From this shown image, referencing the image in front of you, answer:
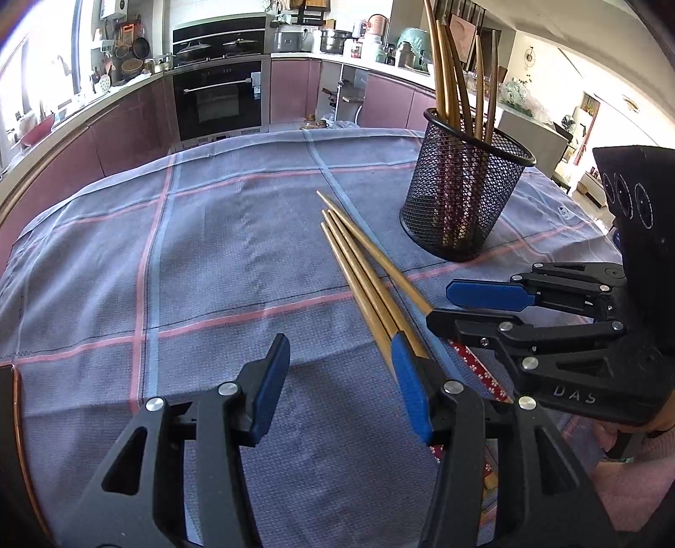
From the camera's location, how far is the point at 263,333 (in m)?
0.130

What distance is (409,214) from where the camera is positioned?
7.66 inches

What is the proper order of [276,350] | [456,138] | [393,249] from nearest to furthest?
1. [276,350]
2. [456,138]
3. [393,249]

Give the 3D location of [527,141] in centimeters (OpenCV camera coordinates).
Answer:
(61.5, -43.2, 60.3)

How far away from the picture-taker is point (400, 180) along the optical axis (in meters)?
0.253

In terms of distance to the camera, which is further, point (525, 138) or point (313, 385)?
point (525, 138)

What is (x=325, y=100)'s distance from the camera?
1653 mm

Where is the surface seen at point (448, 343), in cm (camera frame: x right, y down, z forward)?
(6.4, 4.2, 13.9)

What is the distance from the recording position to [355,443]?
0.099 metres

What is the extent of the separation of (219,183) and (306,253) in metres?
0.123

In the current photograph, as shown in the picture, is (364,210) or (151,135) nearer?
(364,210)

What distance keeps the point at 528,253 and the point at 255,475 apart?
271mm

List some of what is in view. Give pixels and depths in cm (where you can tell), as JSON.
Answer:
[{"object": "black mesh cup", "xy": [464, 198]}, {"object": "grey-blue checked tablecloth", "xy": [211, 253], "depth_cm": 16.0}, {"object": "oven", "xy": [220, 101], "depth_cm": 163.5}]

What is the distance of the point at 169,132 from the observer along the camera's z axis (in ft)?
5.240

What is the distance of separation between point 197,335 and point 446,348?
5.48 inches

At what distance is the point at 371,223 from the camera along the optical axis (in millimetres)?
201

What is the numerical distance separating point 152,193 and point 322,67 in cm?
199.7

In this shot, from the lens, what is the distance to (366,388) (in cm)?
11.7
